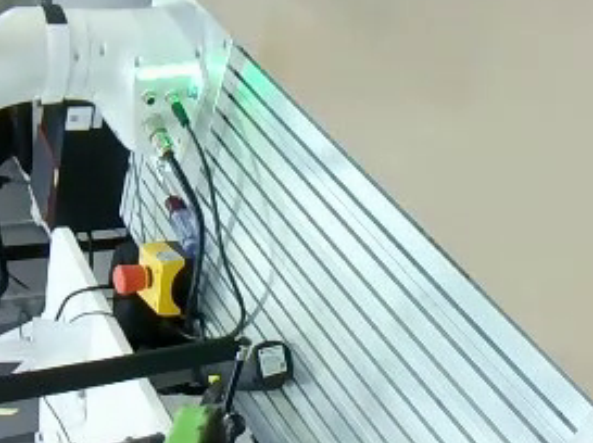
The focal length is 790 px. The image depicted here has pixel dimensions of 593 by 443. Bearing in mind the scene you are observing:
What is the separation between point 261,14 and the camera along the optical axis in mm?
590

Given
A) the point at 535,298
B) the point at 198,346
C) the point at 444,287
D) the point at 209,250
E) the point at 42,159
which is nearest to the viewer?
the point at 535,298

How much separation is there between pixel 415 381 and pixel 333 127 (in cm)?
27.2

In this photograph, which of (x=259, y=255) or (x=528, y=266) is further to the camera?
(x=259, y=255)

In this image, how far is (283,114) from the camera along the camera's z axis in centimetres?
82.7

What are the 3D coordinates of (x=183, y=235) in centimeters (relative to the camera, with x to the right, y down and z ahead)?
(-14.8, 1.9, 102.2)

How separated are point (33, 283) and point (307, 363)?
300.4 cm

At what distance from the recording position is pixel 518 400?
57.6cm

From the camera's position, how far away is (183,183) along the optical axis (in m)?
0.95

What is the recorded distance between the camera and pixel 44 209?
2505mm

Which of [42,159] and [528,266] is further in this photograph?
[42,159]

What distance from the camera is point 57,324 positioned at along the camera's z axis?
1.10m

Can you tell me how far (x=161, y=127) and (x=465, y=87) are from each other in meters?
0.59

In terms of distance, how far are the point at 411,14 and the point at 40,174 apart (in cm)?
222.9

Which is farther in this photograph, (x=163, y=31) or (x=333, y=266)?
(x=163, y=31)

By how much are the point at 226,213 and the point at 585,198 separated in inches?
24.55

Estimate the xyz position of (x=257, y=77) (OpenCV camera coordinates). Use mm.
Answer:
(-45, -160, 864)

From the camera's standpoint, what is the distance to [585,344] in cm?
36.8

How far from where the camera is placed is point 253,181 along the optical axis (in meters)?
0.89

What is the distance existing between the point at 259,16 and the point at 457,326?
0.29 metres

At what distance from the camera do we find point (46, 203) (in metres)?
2.44

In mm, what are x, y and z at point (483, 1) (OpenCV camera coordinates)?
(99, -119, 402)

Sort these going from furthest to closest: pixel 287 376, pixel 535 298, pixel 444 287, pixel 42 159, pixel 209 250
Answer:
1. pixel 42 159
2. pixel 209 250
3. pixel 287 376
4. pixel 444 287
5. pixel 535 298
